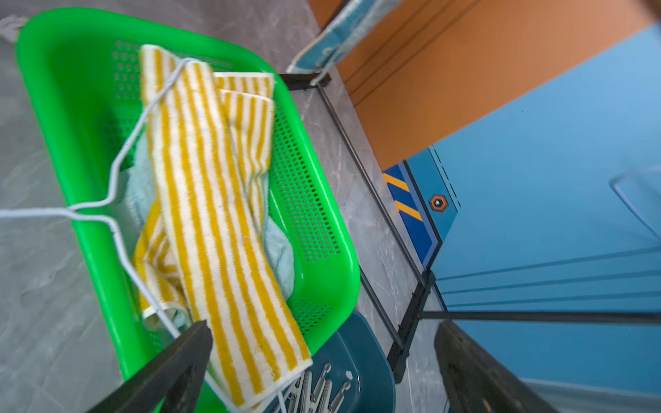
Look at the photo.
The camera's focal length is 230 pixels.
- Does the green basket at pixel (76,49) lie on the left-hand or right-hand side of the gripper?
= left
- How far in front of the tool tip does the green basket at pixel (76,49) sit along the tool axis, ignoring sideways offset, in centimeters?
= 18.5
- In the wrist-mounted camera's frame, is an up or a down shift needed to point at the green basket at pixel (76,49)?
= up
